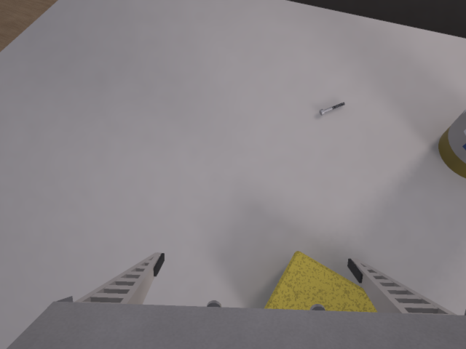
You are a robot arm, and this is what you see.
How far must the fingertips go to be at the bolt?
161 millimeters
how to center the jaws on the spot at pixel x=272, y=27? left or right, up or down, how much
Right 28 millimeters; up 170 millimeters
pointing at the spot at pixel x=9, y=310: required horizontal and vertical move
Left 192 millimeters; down 79 millimeters
